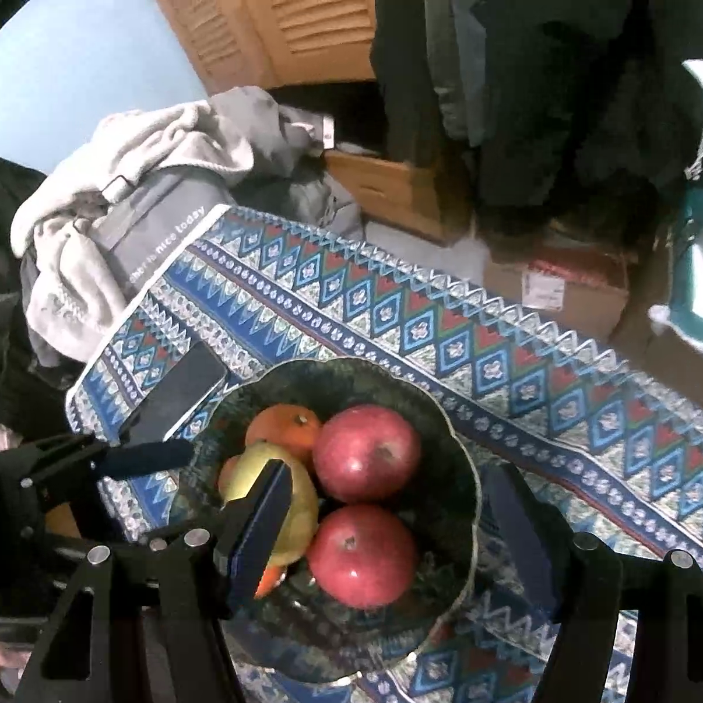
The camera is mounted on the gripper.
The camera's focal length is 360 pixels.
Compute the norm of the vector from the yellowish fruit at (301, 524) to the dark red apple at (365, 453). (in centimetres) Number only. -> 6.0
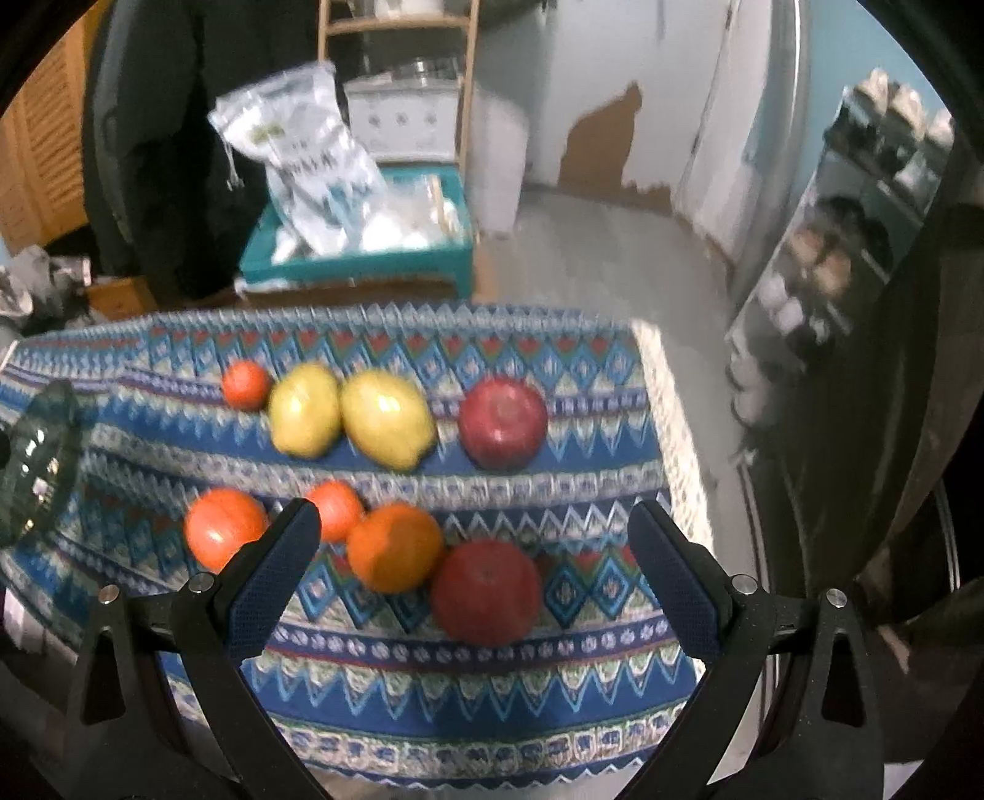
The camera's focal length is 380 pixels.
Compute the norm of the vector from the teal crate at (449, 262) to the dark red apple at (503, 415). (in centimetres) Number only. -> 32.2
